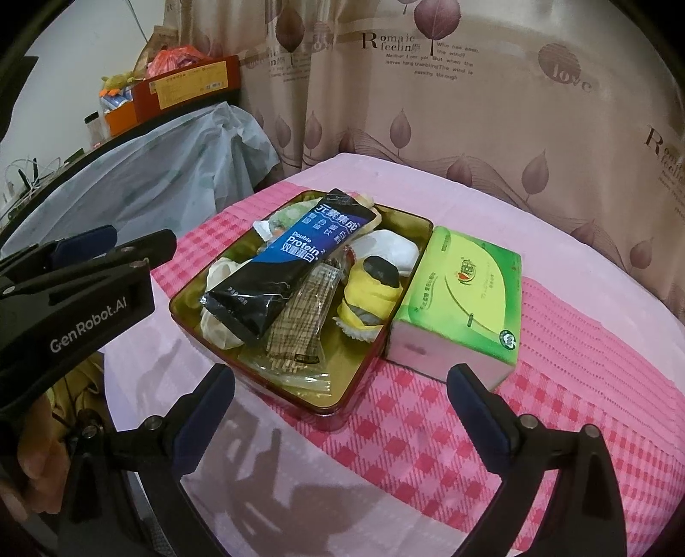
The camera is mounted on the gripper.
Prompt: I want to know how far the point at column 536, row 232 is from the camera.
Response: ~35.6 centimetres.

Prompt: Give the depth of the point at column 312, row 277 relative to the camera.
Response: ~21.7 centimetres.

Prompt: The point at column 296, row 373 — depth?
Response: ~19.7 centimetres.

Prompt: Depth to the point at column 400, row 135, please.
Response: ~48.6 centimetres.

